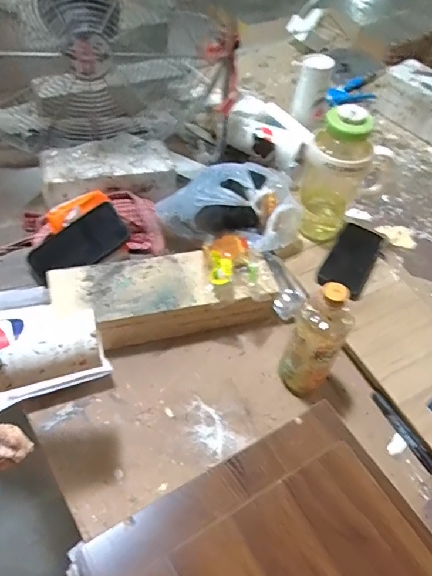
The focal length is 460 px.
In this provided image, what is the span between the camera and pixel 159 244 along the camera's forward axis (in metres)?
0.829

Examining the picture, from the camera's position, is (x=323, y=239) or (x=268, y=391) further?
(x=323, y=239)

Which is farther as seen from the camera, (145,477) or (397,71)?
(397,71)

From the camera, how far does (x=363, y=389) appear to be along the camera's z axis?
0.699m

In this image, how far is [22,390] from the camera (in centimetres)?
58.8

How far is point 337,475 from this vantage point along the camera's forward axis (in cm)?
50.5

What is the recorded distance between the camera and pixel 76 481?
1.824ft

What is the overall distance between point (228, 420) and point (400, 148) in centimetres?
83.5

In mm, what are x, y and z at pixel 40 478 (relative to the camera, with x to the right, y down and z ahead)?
(-522, 567, 1358)

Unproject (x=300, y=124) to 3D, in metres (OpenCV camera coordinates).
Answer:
(0.202, -0.390, 1.084)

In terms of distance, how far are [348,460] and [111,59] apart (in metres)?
0.700

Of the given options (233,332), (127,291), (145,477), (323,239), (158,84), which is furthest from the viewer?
(158,84)

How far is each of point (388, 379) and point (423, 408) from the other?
0.205 feet

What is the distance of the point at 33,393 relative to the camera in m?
0.597

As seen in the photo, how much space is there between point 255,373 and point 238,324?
0.089 metres

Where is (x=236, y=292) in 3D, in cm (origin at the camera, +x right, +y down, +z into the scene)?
(3.1, 0.8, 69.5)

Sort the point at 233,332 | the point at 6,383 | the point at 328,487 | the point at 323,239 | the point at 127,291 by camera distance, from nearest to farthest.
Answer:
the point at 6,383 → the point at 328,487 → the point at 127,291 → the point at 233,332 → the point at 323,239

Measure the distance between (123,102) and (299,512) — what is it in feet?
3.195

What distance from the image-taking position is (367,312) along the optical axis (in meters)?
0.763

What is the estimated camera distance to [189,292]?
2.267ft

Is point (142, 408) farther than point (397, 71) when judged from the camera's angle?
No

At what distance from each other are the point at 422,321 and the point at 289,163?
0.425m

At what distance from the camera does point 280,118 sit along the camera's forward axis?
3.509ft
